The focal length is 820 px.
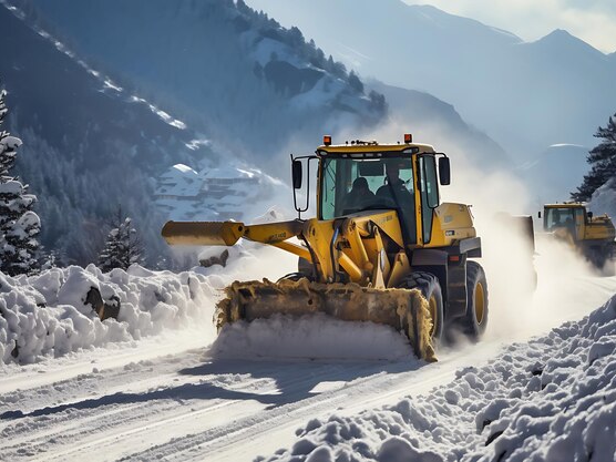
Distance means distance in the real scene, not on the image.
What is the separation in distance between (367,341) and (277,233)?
159 cm

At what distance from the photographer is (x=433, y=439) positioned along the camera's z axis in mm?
5155

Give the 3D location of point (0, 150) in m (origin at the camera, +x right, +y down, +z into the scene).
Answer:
(-10.72, -2.82, 28.45)

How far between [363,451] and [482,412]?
891 mm

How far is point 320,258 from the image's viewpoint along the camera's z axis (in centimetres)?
959

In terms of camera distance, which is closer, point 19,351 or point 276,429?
point 276,429

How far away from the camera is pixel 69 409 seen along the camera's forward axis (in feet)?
21.3

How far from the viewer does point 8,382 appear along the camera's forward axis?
8027 mm

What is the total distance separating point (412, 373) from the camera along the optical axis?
826cm

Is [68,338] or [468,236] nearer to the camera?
[68,338]

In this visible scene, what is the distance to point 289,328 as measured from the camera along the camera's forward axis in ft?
31.3

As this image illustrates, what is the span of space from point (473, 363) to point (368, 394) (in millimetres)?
2190

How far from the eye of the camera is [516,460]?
3788mm

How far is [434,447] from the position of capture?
16.1 feet

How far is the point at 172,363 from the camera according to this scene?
9065 millimetres

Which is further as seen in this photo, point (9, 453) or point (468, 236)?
point (468, 236)

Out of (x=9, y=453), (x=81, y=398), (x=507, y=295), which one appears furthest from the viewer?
(x=507, y=295)

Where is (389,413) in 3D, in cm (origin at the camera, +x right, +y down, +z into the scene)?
(53, 120, 536)

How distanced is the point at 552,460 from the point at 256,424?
9.39 feet

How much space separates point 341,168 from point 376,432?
6.94 metres

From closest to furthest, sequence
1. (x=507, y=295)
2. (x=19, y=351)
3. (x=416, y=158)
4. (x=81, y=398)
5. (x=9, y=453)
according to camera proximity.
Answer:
(x=9, y=453) < (x=81, y=398) < (x=19, y=351) < (x=416, y=158) < (x=507, y=295)

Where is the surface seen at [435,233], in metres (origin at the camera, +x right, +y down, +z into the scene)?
(1.80, 0.03, 11.46)

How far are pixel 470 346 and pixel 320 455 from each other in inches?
276
